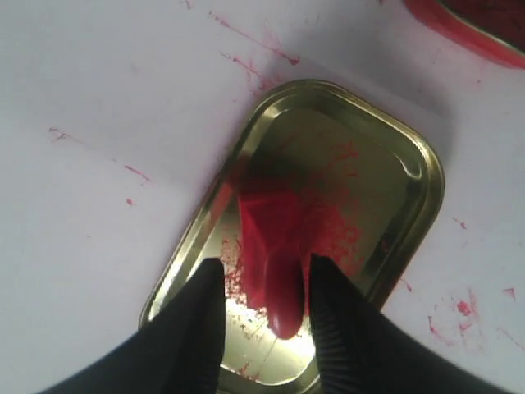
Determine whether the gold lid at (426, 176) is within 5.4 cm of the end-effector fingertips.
no
